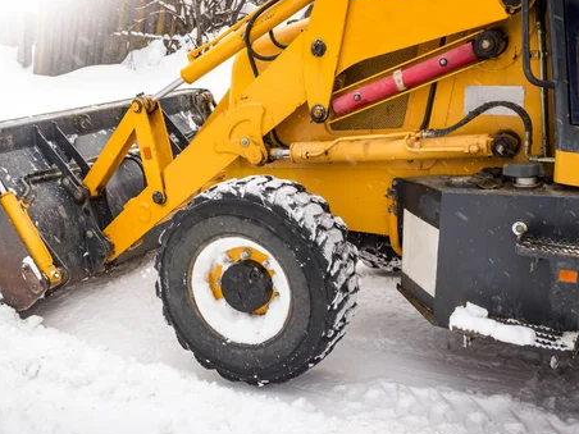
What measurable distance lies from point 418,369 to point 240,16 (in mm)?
11323

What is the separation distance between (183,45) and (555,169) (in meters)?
11.9

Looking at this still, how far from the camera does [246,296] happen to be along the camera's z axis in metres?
3.41

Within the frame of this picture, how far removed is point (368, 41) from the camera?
344cm

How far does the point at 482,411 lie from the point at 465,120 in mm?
1288

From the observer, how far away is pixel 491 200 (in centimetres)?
294

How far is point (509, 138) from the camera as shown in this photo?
3.24 metres

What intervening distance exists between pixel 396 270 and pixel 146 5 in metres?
10.1

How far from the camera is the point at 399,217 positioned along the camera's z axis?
3.51m

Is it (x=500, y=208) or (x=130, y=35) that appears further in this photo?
(x=130, y=35)

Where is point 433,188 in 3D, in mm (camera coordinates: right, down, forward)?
(610, -120, 3114)

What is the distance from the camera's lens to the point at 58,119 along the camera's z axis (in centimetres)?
488

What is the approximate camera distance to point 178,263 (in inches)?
139

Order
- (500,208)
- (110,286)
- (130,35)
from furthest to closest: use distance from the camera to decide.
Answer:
1. (130,35)
2. (110,286)
3. (500,208)

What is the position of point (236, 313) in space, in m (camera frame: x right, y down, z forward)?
(-0.26, 0.46, 3.52)

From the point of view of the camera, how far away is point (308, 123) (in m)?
3.86

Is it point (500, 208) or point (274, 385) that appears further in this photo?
point (274, 385)

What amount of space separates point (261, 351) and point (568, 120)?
1661 mm

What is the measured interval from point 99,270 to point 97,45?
31.7 ft

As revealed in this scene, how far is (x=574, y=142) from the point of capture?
2.85m

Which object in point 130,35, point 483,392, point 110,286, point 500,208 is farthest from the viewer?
point 130,35

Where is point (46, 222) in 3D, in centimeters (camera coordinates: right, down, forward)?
(-145, 3, 429)

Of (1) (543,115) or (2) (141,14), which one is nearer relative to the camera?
(1) (543,115)
